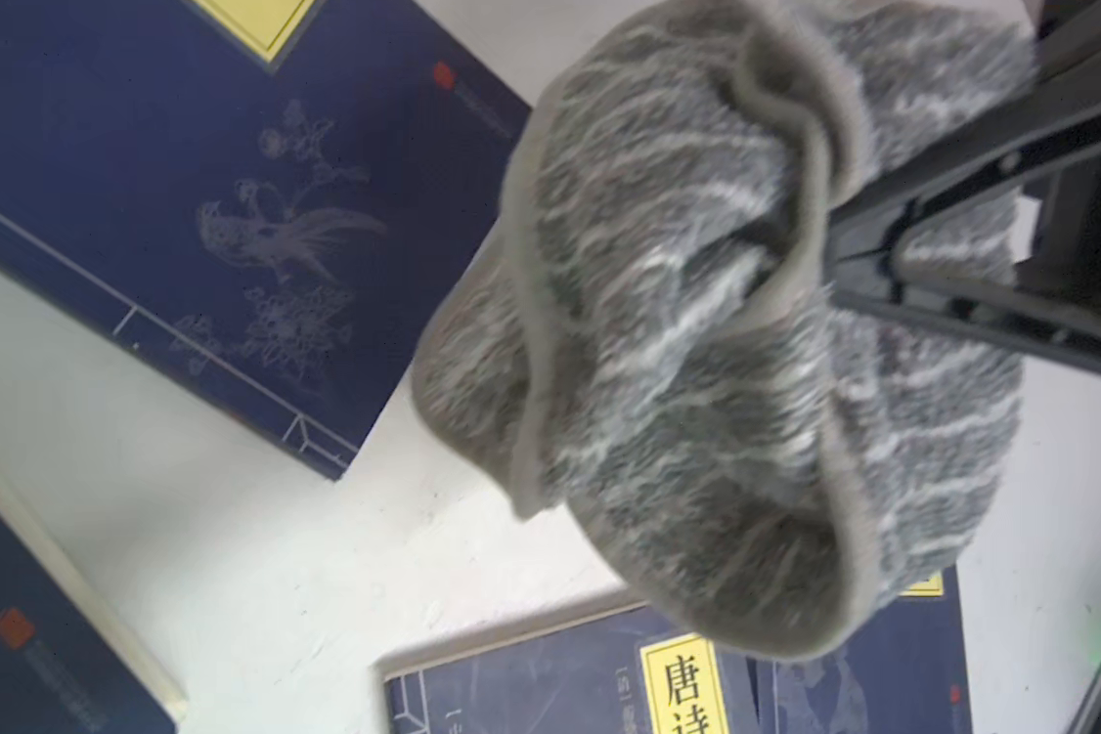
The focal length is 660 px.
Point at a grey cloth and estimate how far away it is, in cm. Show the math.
Location: (769, 445)
Endpoints: (513, 158), (1017, 401)
Size in the image = sqrt((1017 - 513)**2 + (401 - 158)**2) = 560 px
True size ~ 10.7 cm
Distance from the camera = focal length * true size / size in the image = 660 * 10.7 / 560 = 12.6 cm
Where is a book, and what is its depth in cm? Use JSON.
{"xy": [90, 46], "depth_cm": 17.2}
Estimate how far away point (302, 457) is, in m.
0.18
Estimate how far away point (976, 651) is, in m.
0.33
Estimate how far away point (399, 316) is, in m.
0.20
